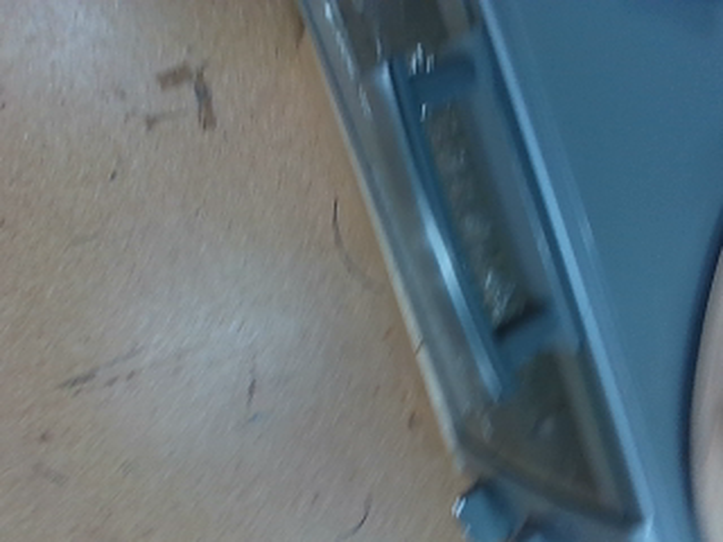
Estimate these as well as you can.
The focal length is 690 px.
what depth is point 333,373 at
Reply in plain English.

The z-distance from the camera to point 333,373 is 0.519m.

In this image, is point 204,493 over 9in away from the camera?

yes

